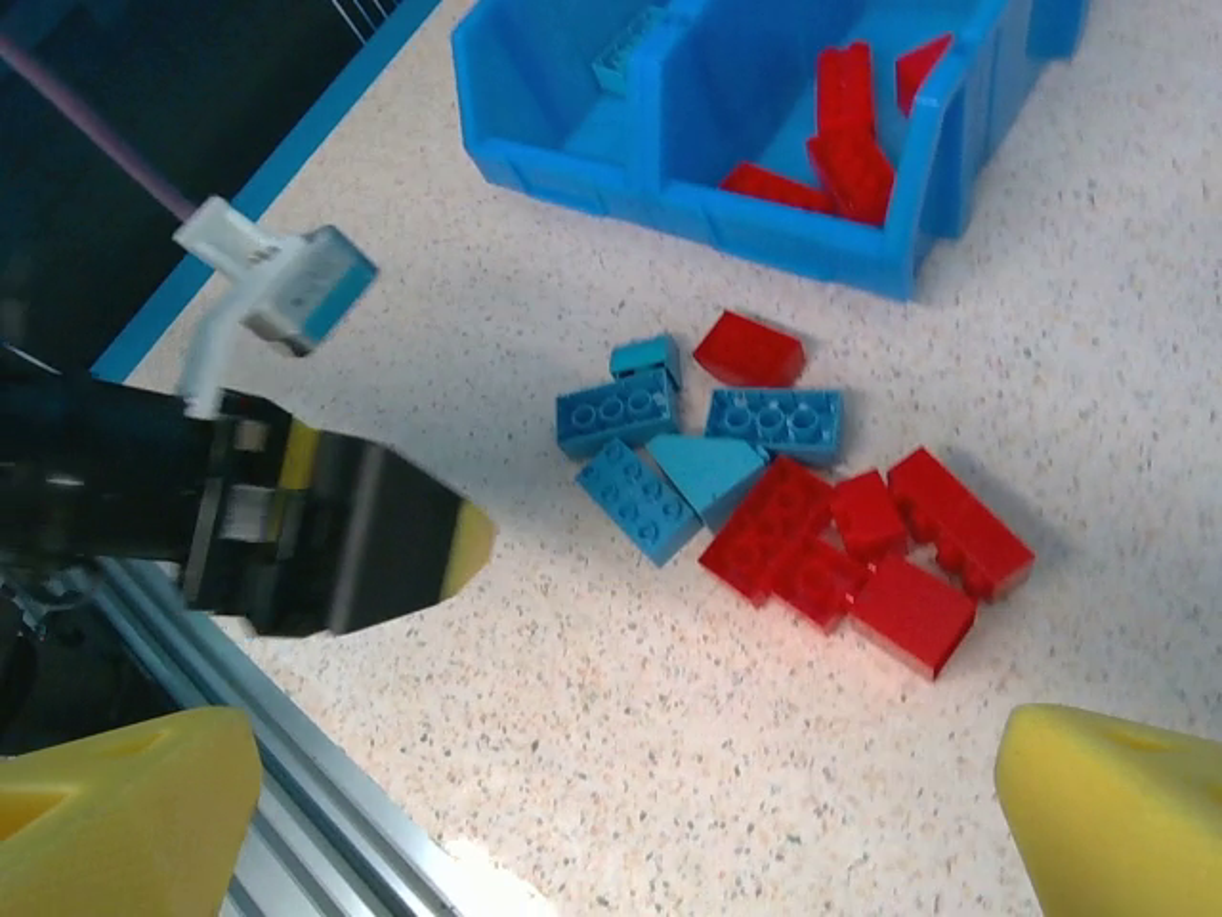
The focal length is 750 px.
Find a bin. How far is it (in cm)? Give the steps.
Pixel: (573, 172)
Endpoints: (466, 150), (993, 150)
Size in the image = 993 - 466 = 527 px
Actual size: about 31.8 cm
Distance from the camera = focal length * actual size / size in the image = 750 * 31.8 / 527 = 45.3 cm
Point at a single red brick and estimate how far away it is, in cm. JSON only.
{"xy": [749, 348], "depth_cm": 38.3}
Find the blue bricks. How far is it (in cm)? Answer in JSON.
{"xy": [640, 501], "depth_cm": 36.9}
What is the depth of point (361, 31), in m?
0.74
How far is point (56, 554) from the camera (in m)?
0.22
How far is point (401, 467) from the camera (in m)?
0.23
